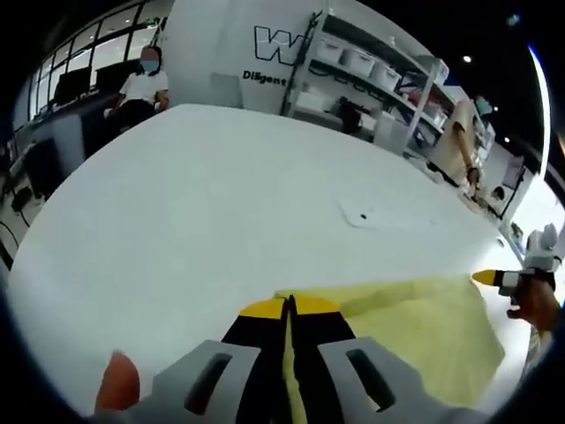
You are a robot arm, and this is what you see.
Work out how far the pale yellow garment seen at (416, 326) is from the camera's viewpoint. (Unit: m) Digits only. 0.118
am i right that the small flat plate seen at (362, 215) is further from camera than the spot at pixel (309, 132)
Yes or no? no
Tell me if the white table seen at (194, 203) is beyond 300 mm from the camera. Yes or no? no
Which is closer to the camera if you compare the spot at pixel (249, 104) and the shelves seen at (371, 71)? shelves seen at (371, 71)
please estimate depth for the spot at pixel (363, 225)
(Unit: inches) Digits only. 9.3
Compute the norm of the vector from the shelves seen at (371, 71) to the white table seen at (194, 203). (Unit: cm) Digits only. 219.9
